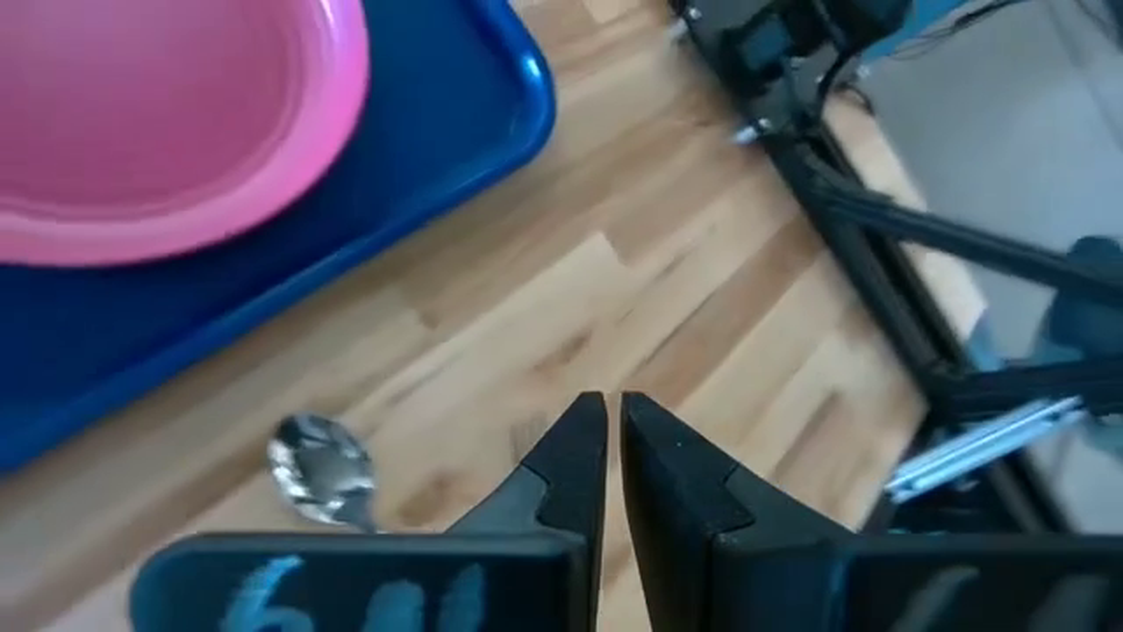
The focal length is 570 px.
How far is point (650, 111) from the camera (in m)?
0.45
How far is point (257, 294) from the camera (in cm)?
28.9
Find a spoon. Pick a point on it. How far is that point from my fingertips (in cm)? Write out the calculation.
Where the fingertips would meet: pixel (618, 421), depth ≈ 11.0 cm
Spoon: pixel (321, 467), depth ≈ 28.7 cm
Forward = object depth - fingertip depth = 28.7 - 11.0 = 17.7 cm
Right of the fingertips ≈ -13.4 cm
Down from the fingertips ≈ 5.5 cm
Straight-line distance = sqrt(forward^2 + right^2 + down^2) = sqrt(17.7^2 + (-13.4)^2 + 5.5^2) = 22.9 cm
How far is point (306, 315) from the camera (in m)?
0.30
